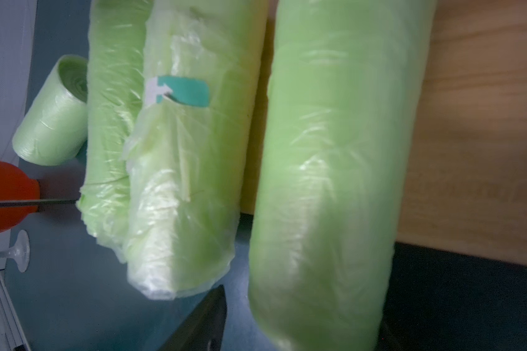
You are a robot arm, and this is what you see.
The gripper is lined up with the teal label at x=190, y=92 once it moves 4.2 cm left and 8.1 cm up.
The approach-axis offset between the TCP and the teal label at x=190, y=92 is 2.8 cm.
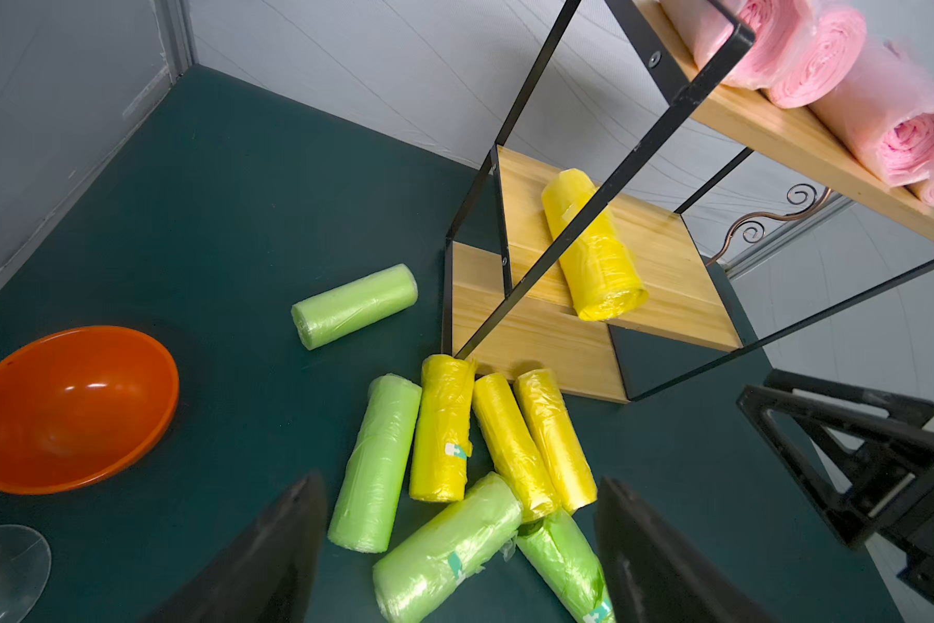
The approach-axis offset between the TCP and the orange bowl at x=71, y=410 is 14.3 cm.
